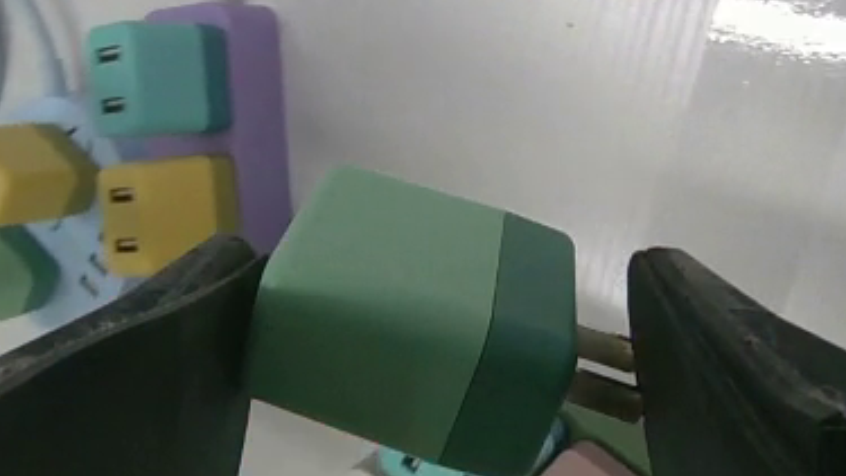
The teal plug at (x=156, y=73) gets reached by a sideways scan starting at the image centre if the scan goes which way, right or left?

left

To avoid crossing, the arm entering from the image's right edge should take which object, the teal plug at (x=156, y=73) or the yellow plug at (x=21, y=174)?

the teal plug

